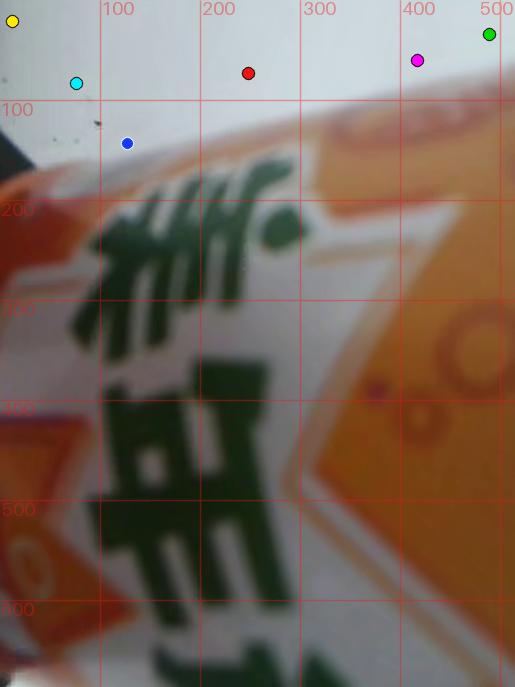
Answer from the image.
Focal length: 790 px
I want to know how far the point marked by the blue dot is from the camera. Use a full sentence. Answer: From where the picture was taken, the point marked by the blue dot is about 22.1 cm away.
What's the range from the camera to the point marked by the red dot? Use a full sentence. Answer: In camera coordinates, the point marked by the red dot has a depth of 25.8 cm.
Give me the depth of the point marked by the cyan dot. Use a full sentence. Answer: The depth of the point marked by the cyan dot is 20.8 cm.
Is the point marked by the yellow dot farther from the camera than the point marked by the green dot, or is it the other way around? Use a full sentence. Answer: Of the pair the point marked by the yellow dot and the point marked by the green dot, the one farther out is the point marked by the green dot.
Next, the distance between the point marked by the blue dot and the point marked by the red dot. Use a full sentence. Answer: The Euclidean distance from the point marked by the blue dot to the point marked by the red dot measures 5.8 cm.
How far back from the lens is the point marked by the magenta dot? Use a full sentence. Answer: The point marked by the magenta dot sits 33.2 cm from the camera.
